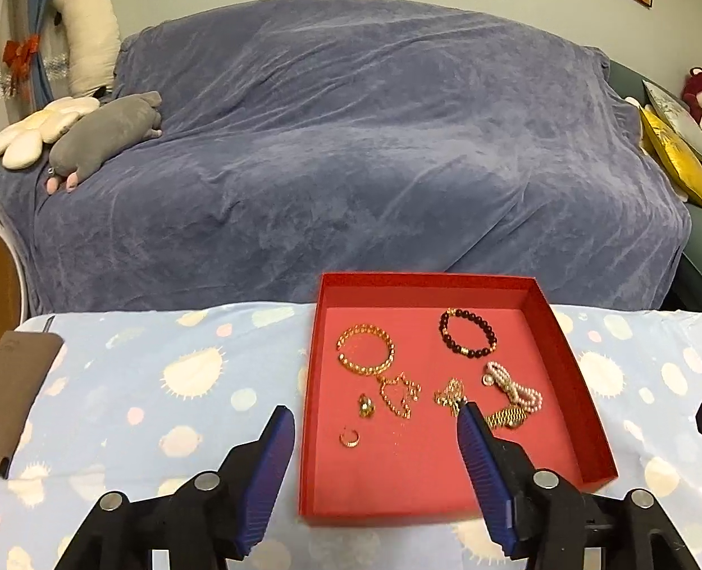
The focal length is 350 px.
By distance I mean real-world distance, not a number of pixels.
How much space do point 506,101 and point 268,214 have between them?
0.88 m

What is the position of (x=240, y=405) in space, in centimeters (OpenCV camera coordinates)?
(-10.2, 10.6, 29.1)

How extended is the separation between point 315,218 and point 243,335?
44.9 cm

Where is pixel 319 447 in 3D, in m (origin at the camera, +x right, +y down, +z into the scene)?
(-0.027, 0.132, 0.262)

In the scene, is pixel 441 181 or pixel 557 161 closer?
pixel 441 181

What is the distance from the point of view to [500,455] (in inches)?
2.86

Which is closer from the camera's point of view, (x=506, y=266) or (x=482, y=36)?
(x=506, y=266)

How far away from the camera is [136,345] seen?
0.34m

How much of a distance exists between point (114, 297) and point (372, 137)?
2.712 ft

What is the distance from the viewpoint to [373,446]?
0.865ft

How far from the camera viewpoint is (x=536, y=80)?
1000 mm

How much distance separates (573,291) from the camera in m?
0.80

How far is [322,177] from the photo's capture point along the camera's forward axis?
733 mm

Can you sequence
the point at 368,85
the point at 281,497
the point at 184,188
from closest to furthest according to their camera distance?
the point at 281,497
the point at 184,188
the point at 368,85

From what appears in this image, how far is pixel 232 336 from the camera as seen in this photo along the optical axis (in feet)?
1.16

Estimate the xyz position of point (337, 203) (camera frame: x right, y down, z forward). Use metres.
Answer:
(-0.030, -0.179, 0.745)

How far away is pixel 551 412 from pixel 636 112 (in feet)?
4.82

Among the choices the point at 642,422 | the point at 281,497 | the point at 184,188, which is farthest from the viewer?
the point at 184,188

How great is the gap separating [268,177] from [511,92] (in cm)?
88.7

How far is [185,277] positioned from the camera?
32.36 inches

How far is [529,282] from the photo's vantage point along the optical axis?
35.6 cm

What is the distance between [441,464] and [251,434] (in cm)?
16.2

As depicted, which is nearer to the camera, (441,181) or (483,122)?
(441,181)
